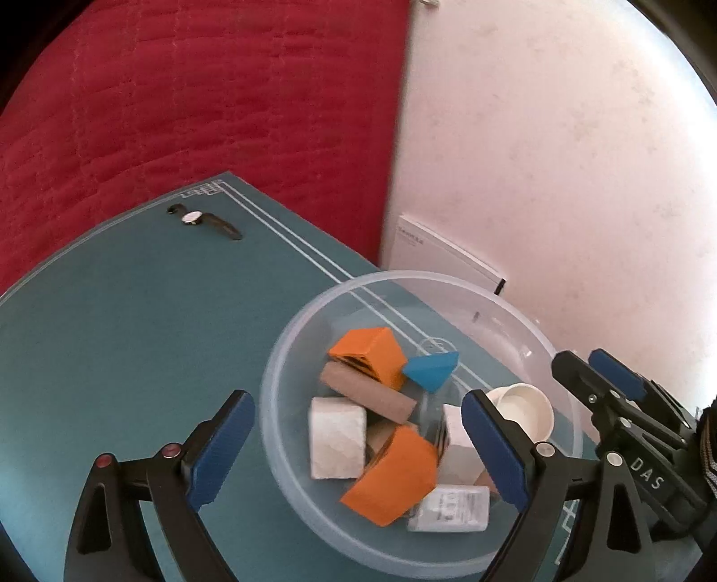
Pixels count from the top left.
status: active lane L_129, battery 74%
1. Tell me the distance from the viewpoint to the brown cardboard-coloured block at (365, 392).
15.7 cm
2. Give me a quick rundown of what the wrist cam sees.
A clear round tub holding orange, white, brown and blue blocks plus a small pale cup sits on a dark teal mat with white line markings. A watch-like item with a dark strap lies near the mat's far corner, with red quilted fabric and a pale wall behind. Black gripper parts with blue pads show along the lower edge.
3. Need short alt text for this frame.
Robot gripper over a clear tub of assorted blocks on a teal mat.
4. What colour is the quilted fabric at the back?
It's red.
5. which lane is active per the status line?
L_129
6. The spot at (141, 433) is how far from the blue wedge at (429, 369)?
21.0 cm
